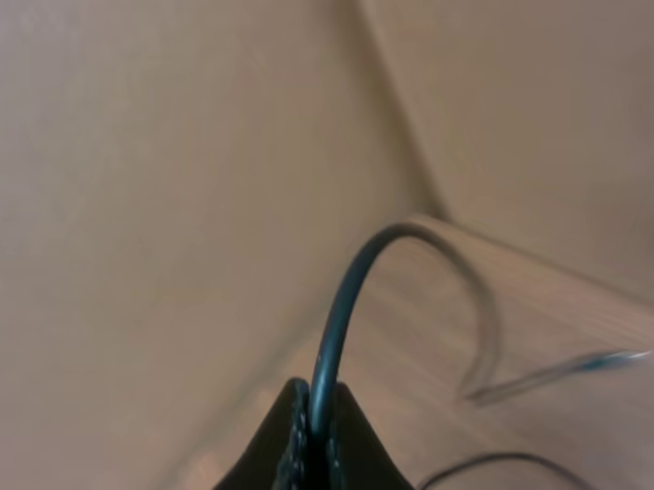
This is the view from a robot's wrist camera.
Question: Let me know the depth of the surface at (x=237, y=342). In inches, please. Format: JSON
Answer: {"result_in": 19.9}

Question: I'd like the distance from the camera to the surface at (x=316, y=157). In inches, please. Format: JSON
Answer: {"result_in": 18.9}

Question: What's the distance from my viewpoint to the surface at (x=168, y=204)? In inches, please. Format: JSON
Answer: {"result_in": 16.0}

